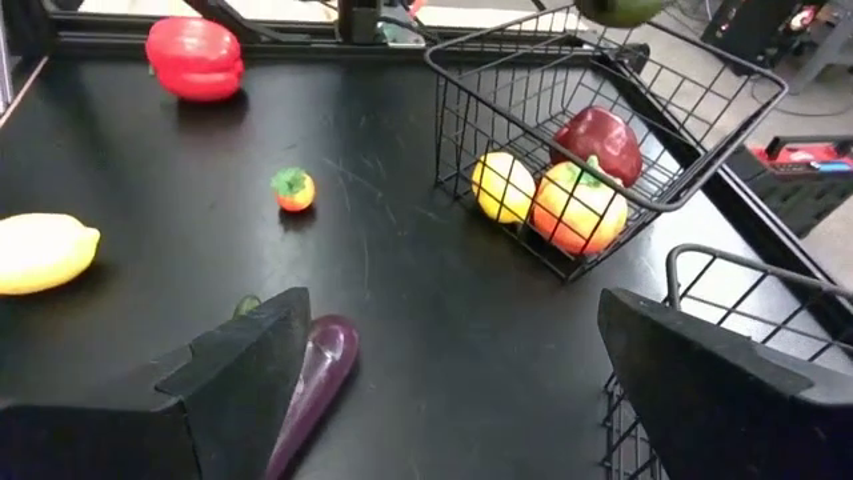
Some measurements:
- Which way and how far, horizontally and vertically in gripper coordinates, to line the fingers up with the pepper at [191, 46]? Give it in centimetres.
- Left 23.4 centimetres and up 8.3 centimetres.
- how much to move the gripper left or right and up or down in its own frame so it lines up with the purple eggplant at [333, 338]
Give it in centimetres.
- Left 6.6 centimetres and down 9.7 centimetres.
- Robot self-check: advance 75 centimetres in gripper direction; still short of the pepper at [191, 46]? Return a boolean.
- False
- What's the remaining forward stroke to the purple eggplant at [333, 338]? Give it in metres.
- 0.136 metres.
